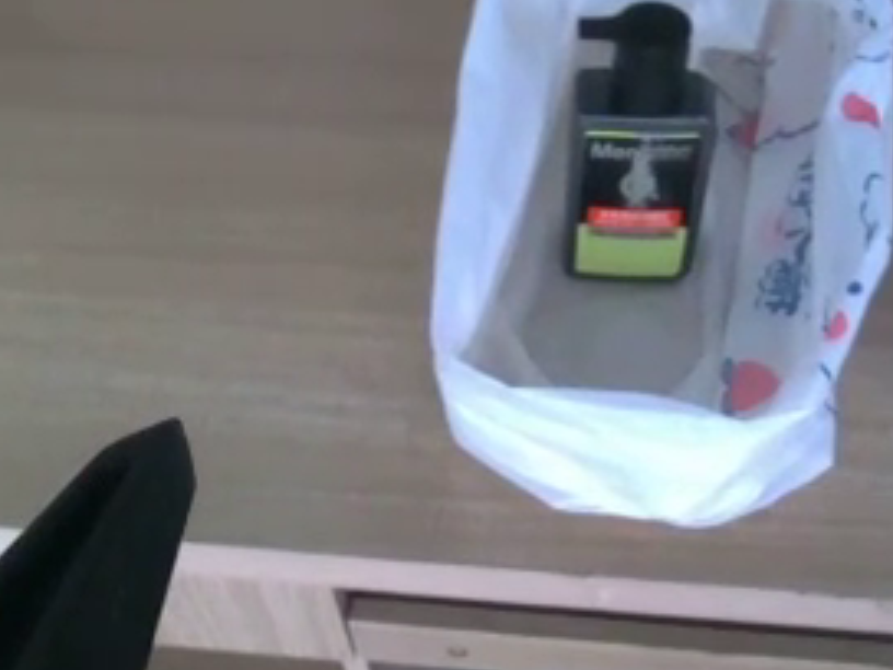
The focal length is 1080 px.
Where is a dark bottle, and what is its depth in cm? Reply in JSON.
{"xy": [645, 100], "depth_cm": 43.8}
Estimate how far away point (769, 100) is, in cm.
55.5
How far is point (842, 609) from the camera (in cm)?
43.9
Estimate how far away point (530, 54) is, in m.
0.47
